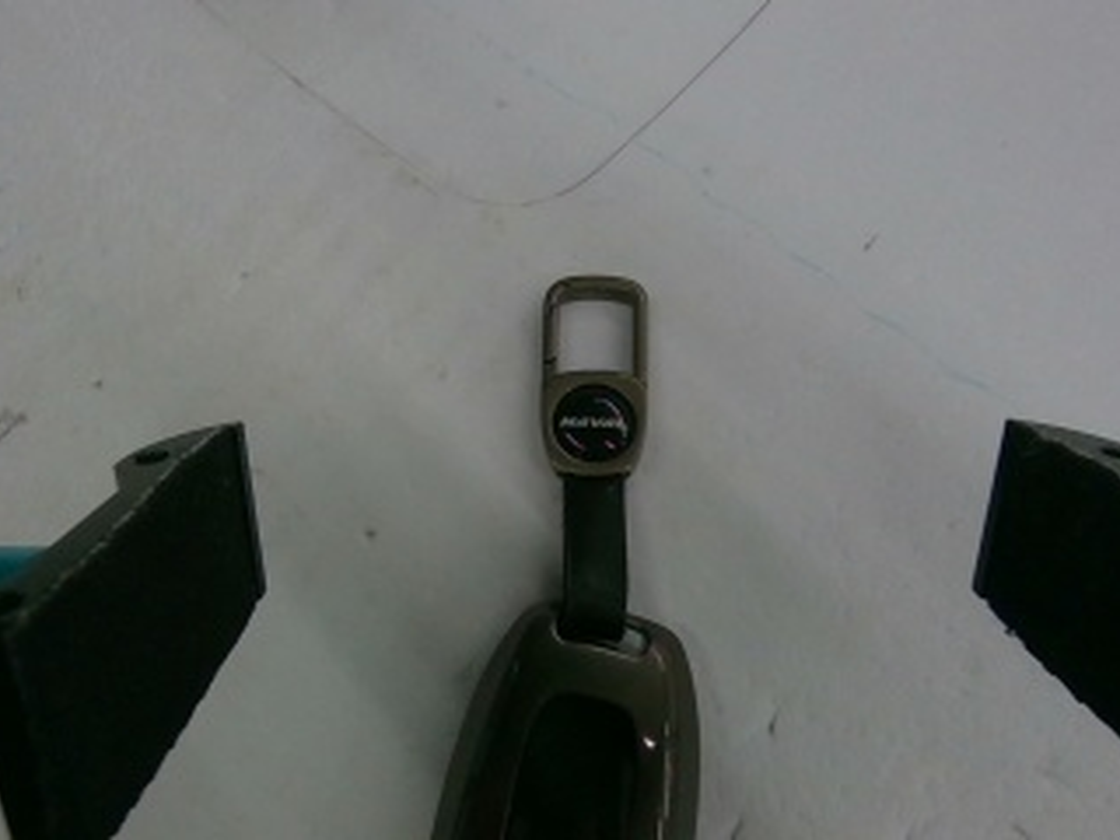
If the image is read out row by row starting from the top, is the dark key fob reached before the metal clasp?
no
With image rows numbered from the top starting at zero, is the row number of the dark key fob larger than that of the metal clasp?
yes
